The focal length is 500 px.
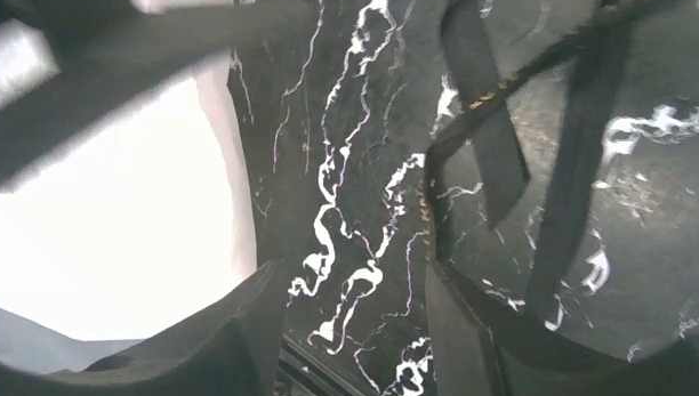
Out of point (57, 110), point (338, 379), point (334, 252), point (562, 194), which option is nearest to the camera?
point (57, 110)

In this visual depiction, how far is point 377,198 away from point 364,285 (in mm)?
73

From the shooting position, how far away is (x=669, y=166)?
0.236 metres

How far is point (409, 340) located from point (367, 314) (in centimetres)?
3.7

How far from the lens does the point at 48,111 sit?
0.492 feet

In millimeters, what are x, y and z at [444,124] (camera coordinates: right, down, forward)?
(56, -43, 290)

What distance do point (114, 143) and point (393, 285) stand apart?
0.218m

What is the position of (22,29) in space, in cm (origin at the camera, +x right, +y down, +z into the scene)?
(-11.2, -5.8, 17.2)

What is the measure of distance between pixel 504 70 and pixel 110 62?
7.53 inches

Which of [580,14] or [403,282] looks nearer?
[580,14]

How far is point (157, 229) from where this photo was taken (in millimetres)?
366

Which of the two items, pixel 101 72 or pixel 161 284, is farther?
pixel 161 284

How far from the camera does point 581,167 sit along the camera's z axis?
25.8cm

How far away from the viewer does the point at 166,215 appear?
362 millimetres

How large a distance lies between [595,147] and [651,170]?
2.8 centimetres

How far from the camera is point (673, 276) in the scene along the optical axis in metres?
0.252

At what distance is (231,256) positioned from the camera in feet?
1.199

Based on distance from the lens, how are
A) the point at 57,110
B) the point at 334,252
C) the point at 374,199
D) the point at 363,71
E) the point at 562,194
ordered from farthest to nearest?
the point at 334,252
the point at 374,199
the point at 363,71
the point at 562,194
the point at 57,110

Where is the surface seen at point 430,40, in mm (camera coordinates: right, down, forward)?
(45, -88, 278)

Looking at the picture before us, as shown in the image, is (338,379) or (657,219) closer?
(657,219)

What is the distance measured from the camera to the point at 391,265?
0.346 m

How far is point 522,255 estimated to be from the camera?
0.293 m

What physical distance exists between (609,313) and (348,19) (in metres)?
0.229
